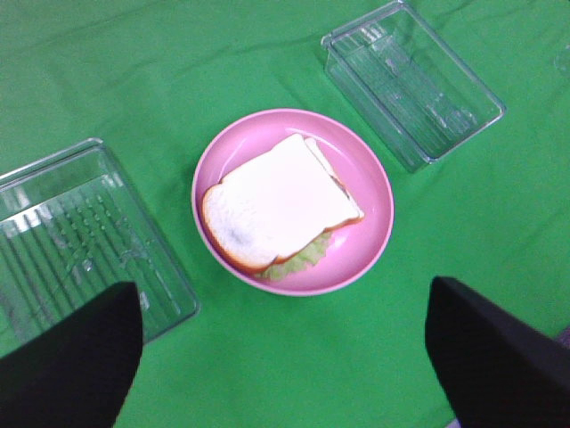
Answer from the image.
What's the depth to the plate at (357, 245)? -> Approximately 18.5 inches.
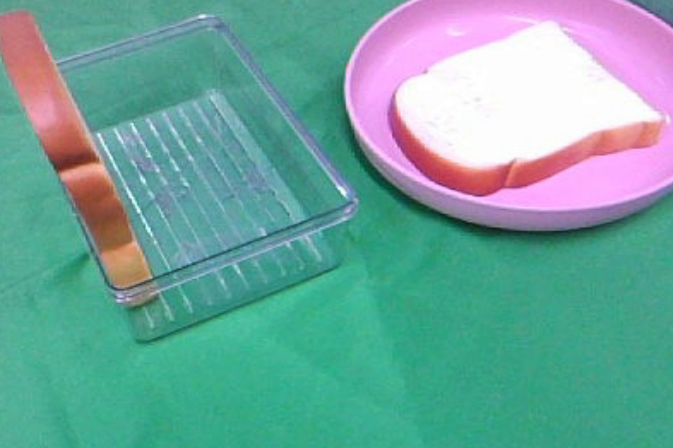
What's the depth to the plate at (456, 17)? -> Approximately 22.1 inches.
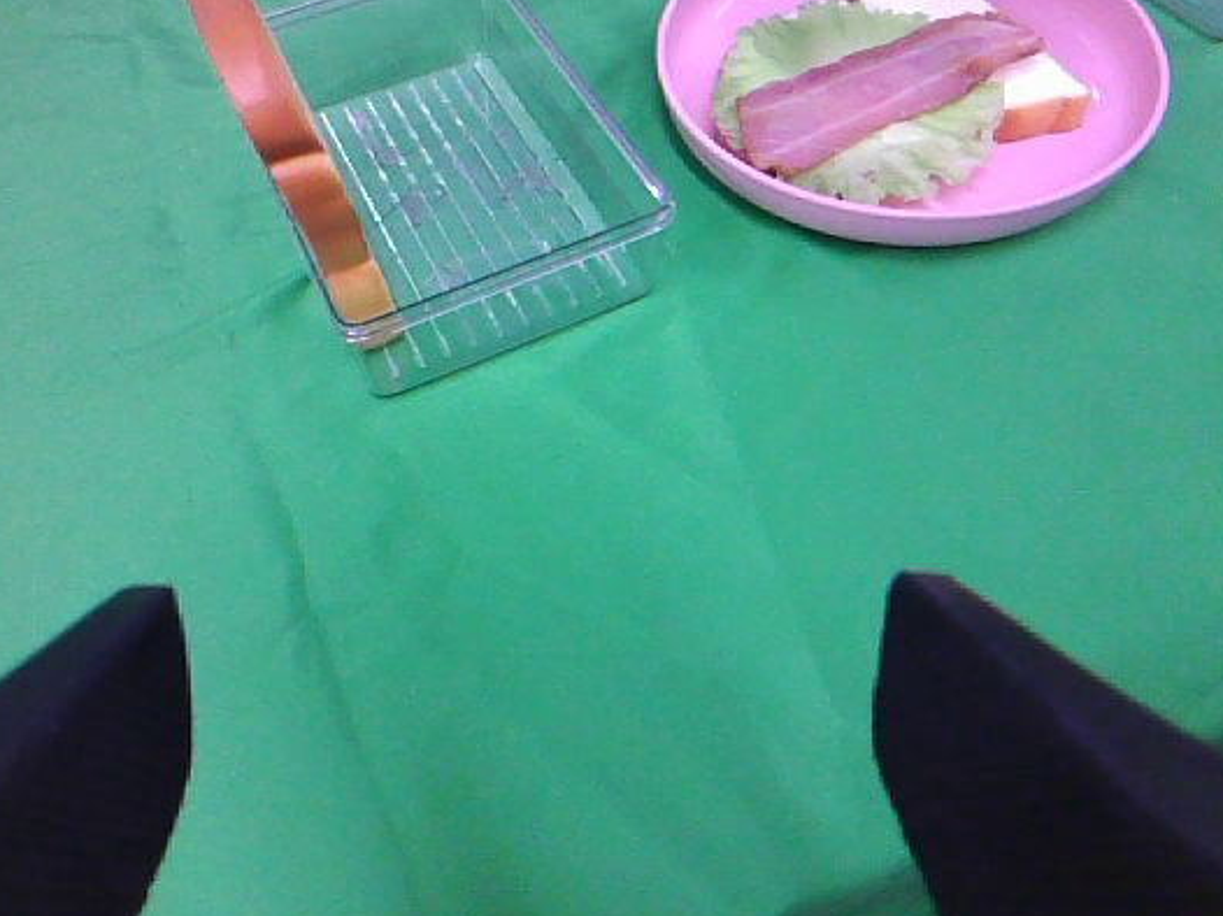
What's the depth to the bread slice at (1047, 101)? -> Approximately 19.0 inches.
